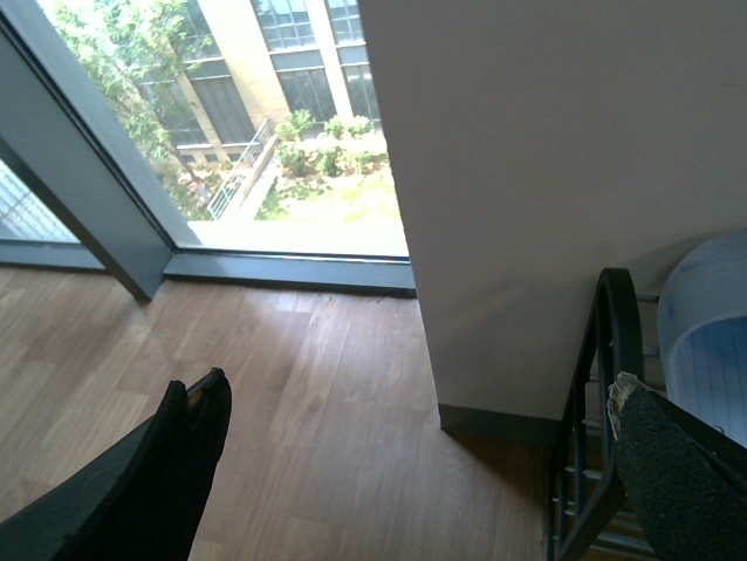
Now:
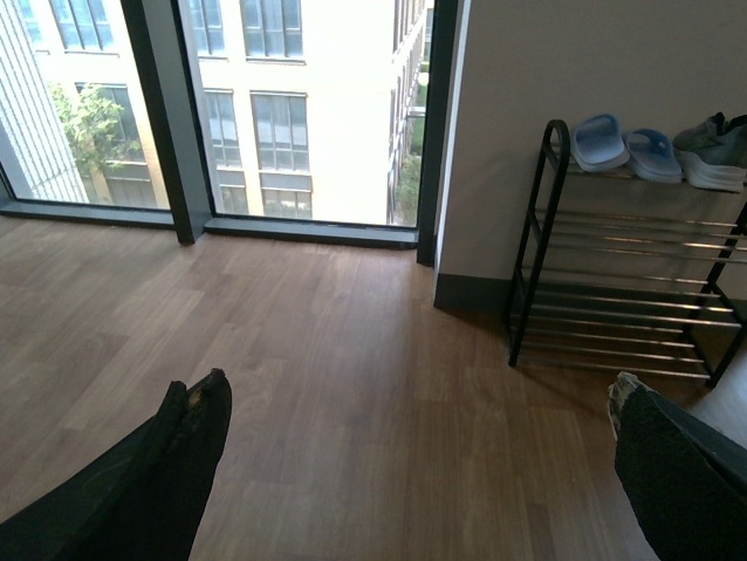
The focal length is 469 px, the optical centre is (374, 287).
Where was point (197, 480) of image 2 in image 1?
on the gripper
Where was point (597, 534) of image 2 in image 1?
out of view
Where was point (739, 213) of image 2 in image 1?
out of view
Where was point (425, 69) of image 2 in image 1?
out of view
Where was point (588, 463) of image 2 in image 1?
hidden
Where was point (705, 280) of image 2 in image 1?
out of view
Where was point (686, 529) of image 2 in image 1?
on the gripper
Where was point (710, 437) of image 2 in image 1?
on the gripper
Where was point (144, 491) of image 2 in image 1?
on the gripper
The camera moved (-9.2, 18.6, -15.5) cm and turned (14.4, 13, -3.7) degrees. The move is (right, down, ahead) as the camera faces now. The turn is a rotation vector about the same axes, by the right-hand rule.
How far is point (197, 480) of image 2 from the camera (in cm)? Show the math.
In image 1: it moves with the camera, so can't triangulate
Depth by eye ≈ 8.5 cm
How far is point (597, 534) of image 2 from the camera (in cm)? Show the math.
In image 1: out of view, so can't triangulate
Depth by eye ≈ 74.8 cm
